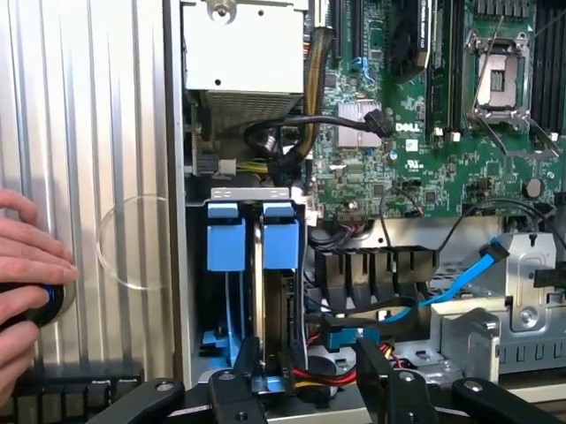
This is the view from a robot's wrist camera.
Q: Need depth of the ribbed case panel at (x=107, y=132) from the camera. [millimeters] A rough figure will do. Answer in JSON.
A: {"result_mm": 332}
Q: What's the z-distance of the point at (x=519, y=351) from the camera (millimeters)? A rough figure will do. Answer in JSON.
A: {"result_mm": 300}
Q: dist the ribbed case panel at (x=107, y=132) to the point at (x=351, y=173) (millimeters)? A rough figure will do. Answer in JSON.
A: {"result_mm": 241}
Q: depth from camera for the point at (x=129, y=48)
[millimeters] A rough figure will do. Answer in JSON.
A: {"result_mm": 329}
Q: Depth to the point at (x=170, y=329), please. [millimeters] A rough figure will do. Answer in JSON.
A: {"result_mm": 356}
Q: Work out how far the point at (x=523, y=367) is from the camera's viewpoint. [millimeters] A rough figure will do. Answer in JSON.
A: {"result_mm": 302}
